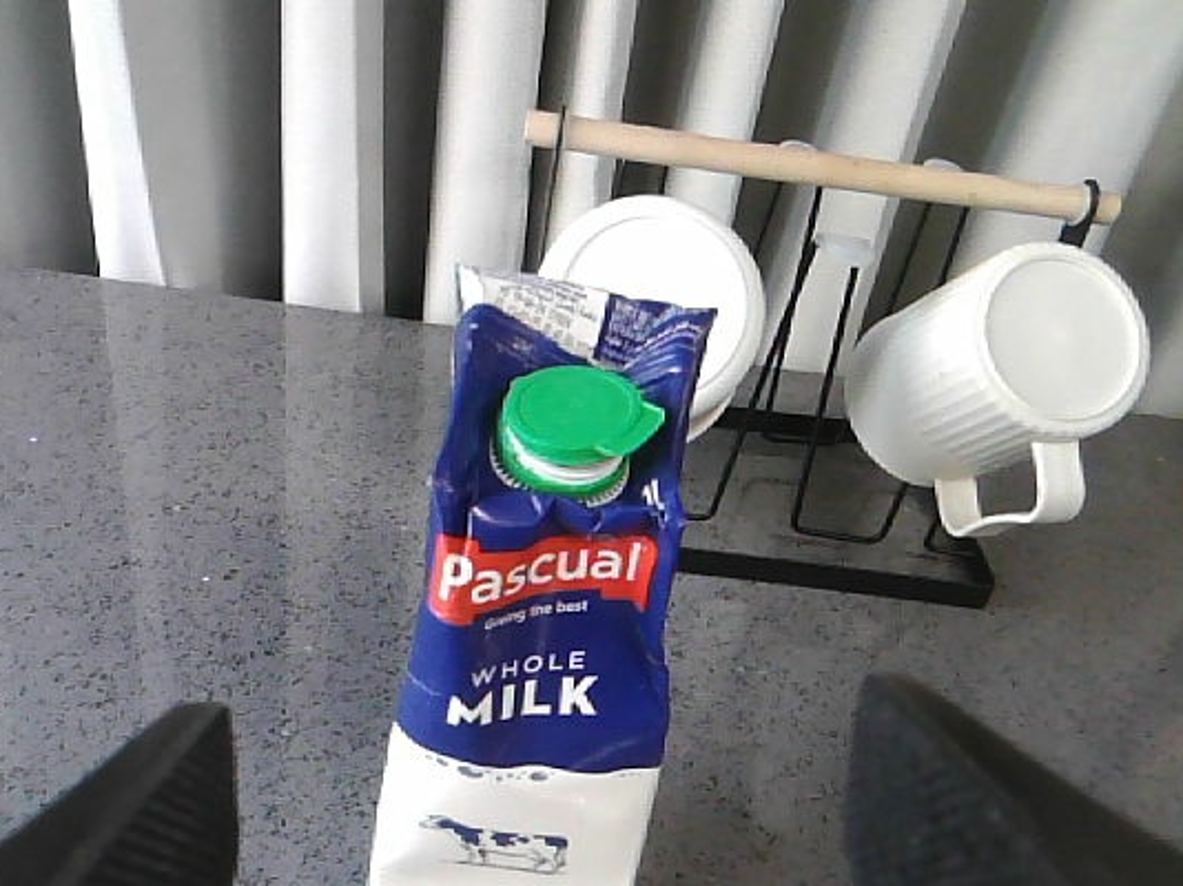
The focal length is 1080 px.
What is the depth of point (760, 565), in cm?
49.4
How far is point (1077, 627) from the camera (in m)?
0.507
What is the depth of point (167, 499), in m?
0.492
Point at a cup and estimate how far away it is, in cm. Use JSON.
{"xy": [1020, 359], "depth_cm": 40.3}
